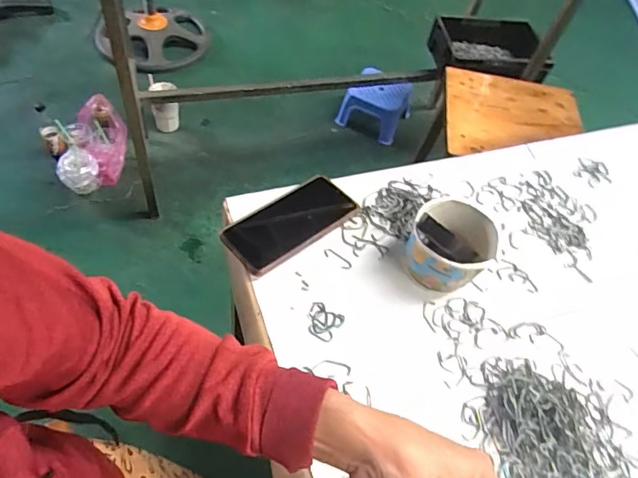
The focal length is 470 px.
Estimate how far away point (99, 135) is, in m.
1.528
